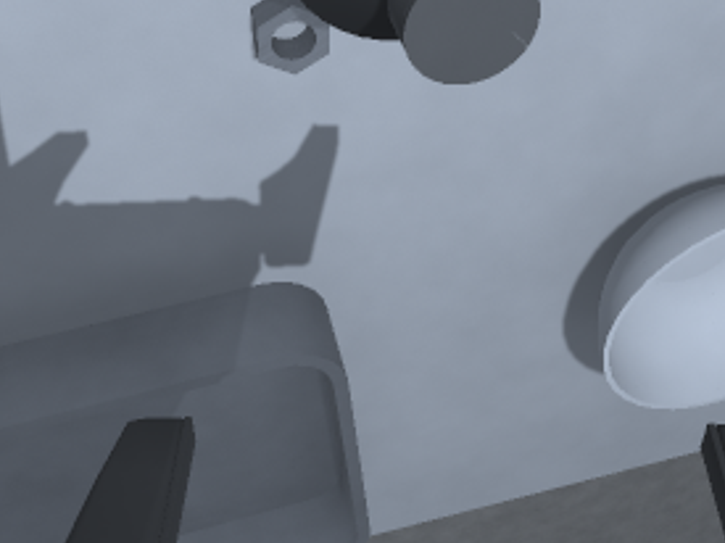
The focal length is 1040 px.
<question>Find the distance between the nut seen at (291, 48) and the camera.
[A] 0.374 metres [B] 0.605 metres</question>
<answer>A</answer>
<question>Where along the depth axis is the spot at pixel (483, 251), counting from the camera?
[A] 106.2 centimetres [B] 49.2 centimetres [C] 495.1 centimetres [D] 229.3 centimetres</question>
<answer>B</answer>
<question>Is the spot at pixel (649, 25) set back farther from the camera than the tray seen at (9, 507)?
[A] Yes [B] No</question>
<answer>B</answer>
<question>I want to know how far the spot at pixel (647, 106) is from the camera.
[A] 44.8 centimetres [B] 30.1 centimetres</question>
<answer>A</answer>
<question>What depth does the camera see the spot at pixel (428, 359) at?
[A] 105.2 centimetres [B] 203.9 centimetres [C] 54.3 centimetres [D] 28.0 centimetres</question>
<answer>C</answer>
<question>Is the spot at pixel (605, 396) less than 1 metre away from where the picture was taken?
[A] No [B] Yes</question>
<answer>B</answer>
